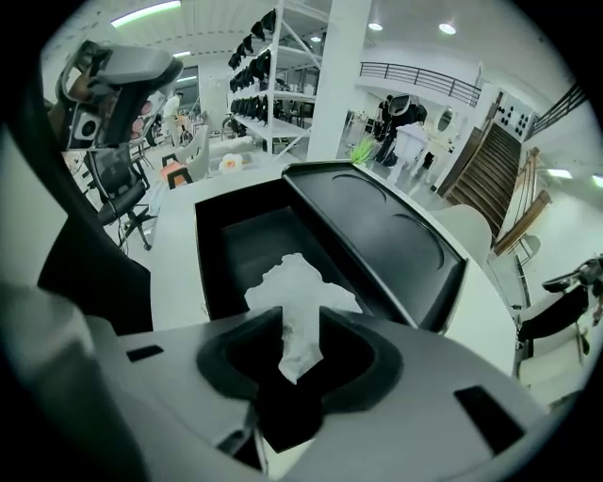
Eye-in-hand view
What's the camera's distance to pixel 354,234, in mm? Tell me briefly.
Depth: 125 mm.
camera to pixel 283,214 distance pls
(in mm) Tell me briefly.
Depth: 214 mm.
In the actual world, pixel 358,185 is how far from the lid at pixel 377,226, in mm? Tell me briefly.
Looks like 80 mm.
